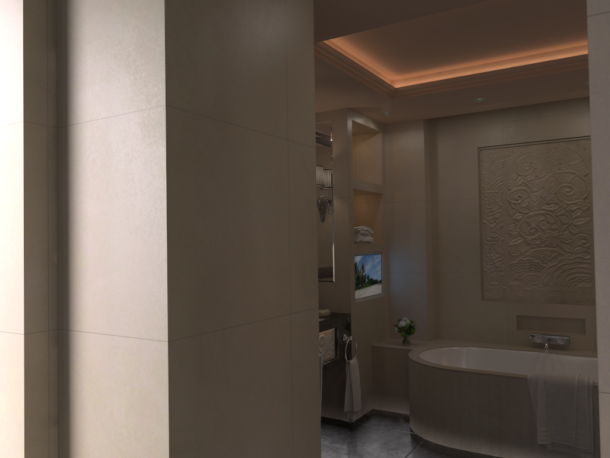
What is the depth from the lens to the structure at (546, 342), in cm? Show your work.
Edges: (530, 341), (568, 343)
True size across the line of sight ≈ 30.3 cm
Size in the image = √((568 - 530)² + (343 - 341)²) = 38 px
Focal length ≈ 530 px
Distance from the camera = focal length × true size / size in the image = 530 × 30.3 / 38 = 422.6 cm
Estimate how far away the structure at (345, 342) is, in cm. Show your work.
Edges: (344, 333), (347, 362)
True size across the line of sight ≈ 22.4 cm
Size in the image = √((347 - 344)² + (362 - 333)²) = 29 px
Distance from the camera = focal length × true size / size in the image = 530 × 22.4 / 29 = 409.4 cm
